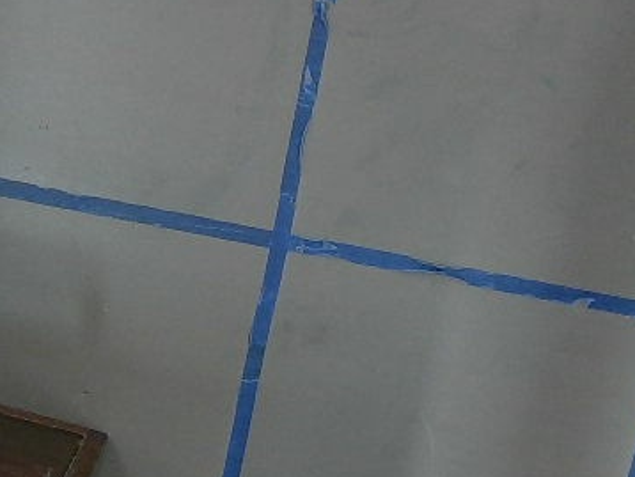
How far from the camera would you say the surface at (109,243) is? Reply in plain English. Seen from the camera, the surface at (109,243) lies at a depth of 46.0 cm.
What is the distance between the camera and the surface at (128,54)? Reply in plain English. The z-distance from the camera to the surface at (128,54) is 44.7 cm.
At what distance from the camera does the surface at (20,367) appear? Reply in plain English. Looking through the camera, the surface at (20,367) is about 46.5 cm away.
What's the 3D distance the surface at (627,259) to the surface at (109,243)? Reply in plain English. The real-world distance between the surface at (627,259) and the surface at (109,243) is approximately 29.7 cm.
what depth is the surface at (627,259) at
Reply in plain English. The surface at (627,259) lies at roughly 48.4 cm from the camera.
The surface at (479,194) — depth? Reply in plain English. The distance between the camera and the surface at (479,194) comes out to 47.2 cm.
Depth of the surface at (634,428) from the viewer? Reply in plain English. The camera depth at the surface at (634,428) is 49.8 cm.
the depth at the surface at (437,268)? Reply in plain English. Judging by eye, the surface at (437,268) is 47.6 cm from the camera.
